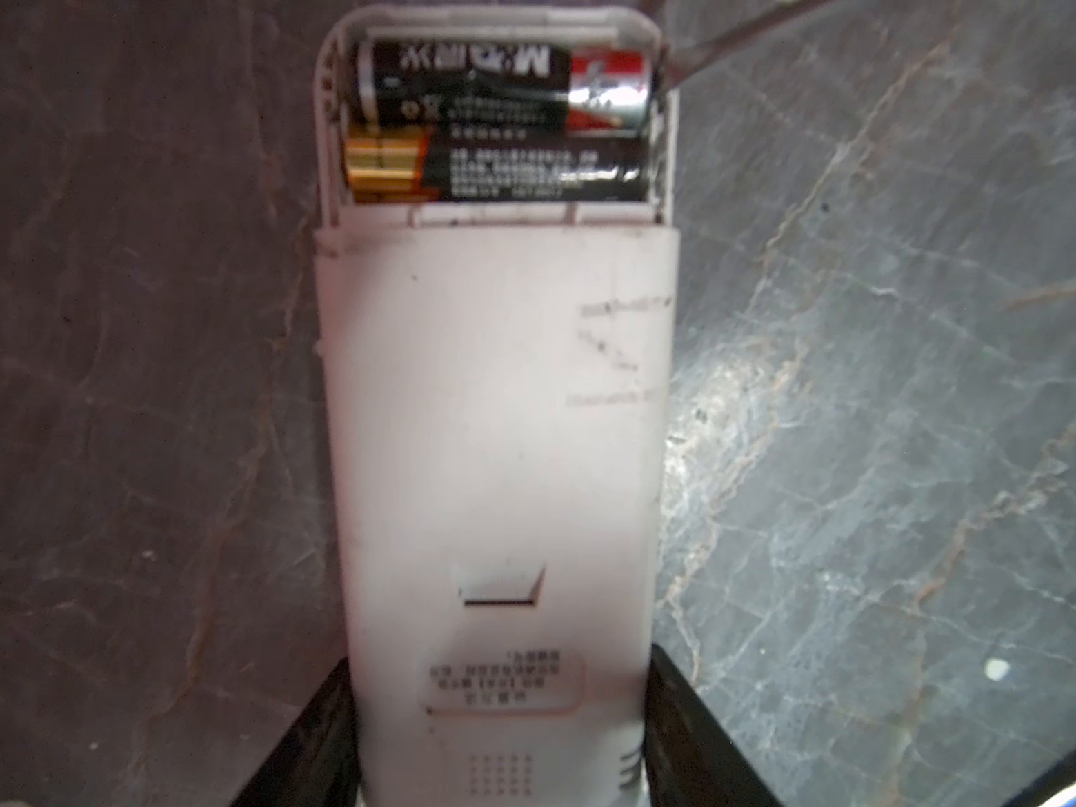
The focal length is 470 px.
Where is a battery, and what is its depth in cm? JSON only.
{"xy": [419, 81], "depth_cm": 6.5}
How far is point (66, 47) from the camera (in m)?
0.075
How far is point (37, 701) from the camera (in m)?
0.100
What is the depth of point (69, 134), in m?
0.078
